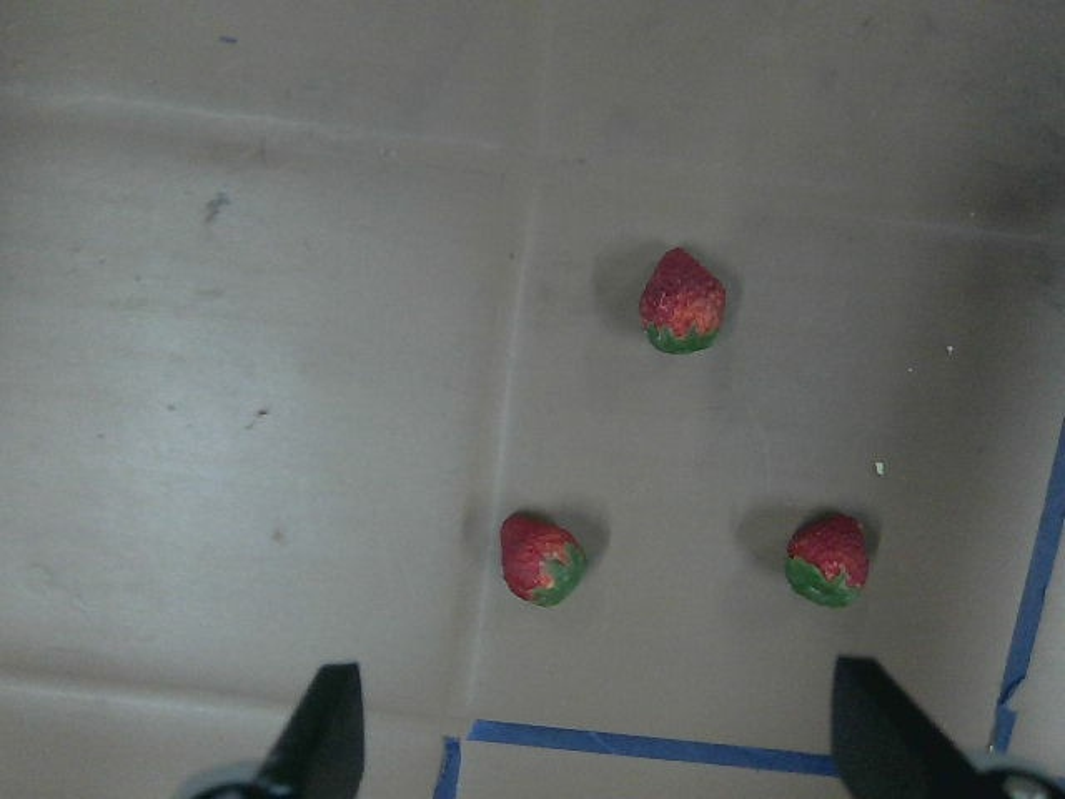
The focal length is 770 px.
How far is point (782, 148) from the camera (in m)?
0.295
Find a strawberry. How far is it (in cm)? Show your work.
Pixel: (683, 303)
Edges: (661, 350), (702, 266)
Span in the image = √((702 − 661)² + (350 − 266)²) = 93 px
Physical span ≈ 3.4 cm
Distance = focal length × physical span ÷ span in the image = 770 × 3.4 ÷ 93 = 28.2 cm
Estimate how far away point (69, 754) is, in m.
0.336
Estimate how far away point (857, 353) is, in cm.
30.9
